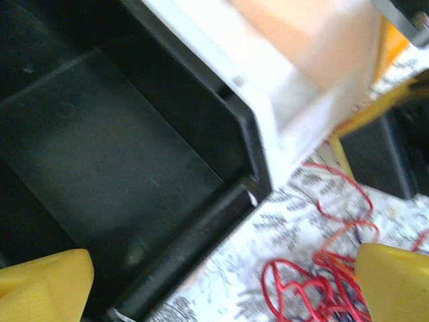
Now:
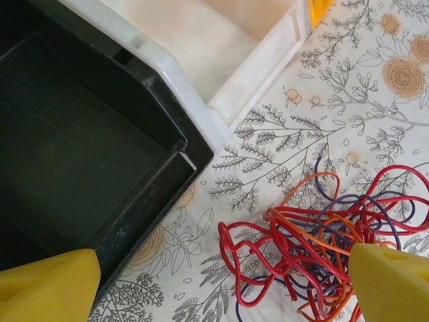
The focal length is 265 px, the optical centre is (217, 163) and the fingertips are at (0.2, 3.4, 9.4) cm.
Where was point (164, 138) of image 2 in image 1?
[223, 167]
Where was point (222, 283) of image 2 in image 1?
[256, 318]
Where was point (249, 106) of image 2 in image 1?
[310, 149]
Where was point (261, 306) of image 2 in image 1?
out of view
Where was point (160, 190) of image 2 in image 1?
[221, 221]
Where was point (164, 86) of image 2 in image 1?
[254, 125]
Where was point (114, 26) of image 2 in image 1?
[219, 62]
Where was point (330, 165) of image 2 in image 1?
[369, 216]
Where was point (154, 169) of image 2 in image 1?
[215, 198]
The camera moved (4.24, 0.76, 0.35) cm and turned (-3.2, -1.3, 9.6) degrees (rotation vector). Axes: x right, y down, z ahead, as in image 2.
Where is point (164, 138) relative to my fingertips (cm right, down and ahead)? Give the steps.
Same point in image 1: (223, 167)
Lens distortion: small
Corrected for the turn = (223, 167) rotated by (3.2, 1.3, -9.6) degrees = (228, 151)
Disparity in x = 228 - 164 = 64 px
Pixels from centre = 228 - 217 = 11 px
Depth = (focal length · move right - pixels from centre · move ahead) / disparity = (265 · 4.24 - 11 · 0.35) / 64 = (1123.6 - 3.85) / 64 = 1119.75 / 64 = 17.5 cm
Right of the camera = (x - centre x) · depth / focal length = (164 - 217) · 17.5 / 265 = -3.5 cm
Down from the camera = (y - centre y) · depth / focal length = (138 - 163) · 17.5 / 265 = -1.7 cm
Offset = (right, down, depth) - fingertips = (-3.5, -1.7, 17.5) - (0.2, 3.4, 9.4) = (-3.7, -5.1, 8.1) cm
Would the fingertips close on that exact spot? no
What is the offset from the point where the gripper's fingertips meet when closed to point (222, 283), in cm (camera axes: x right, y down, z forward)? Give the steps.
Same point in image 1: (256, 318)
Lens distortion: small
Corrected for the turn = (256, 318) rotated by (3.2, 1.3, -9.6) degrees = (284, 291)
Disparity in x = 284 - 222 = 62 px
Pixels from centre = 284 - 217 = 67 px
Depth = (focal length · move right - pixels from centre · move ahead) / disparity = (265 · 4.24 - 67 · 0.35) / 62 = (1123.6 - 23.45) / 62 = 1100.15 / 62 = 17.7 cm
Right of the camera = (x - centre x) · depth / focal length = (222 - 217) · 17.7 / 265 = 0.3 cm
Down from the camera = (y - centre y) · depth / focal length = (283 - 163) · 17.7 / 265 = 8.0 cm
Offset = (right, down, depth) - fingertips = (0.3, 8.0, 17.7) - (0.2, 3.4, 9.4) = (0.1, 4.6, 8.3) cm
Would the fingertips close on that exact spot? no
